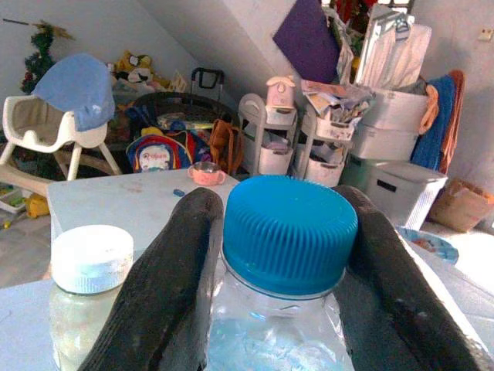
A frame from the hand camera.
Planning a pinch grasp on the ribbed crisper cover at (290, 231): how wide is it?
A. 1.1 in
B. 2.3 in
A
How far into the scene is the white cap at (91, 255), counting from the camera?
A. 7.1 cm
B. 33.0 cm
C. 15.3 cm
C
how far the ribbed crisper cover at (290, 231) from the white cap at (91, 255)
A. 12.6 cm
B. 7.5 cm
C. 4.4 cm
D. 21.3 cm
A
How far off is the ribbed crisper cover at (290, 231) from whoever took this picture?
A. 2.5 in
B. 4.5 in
A
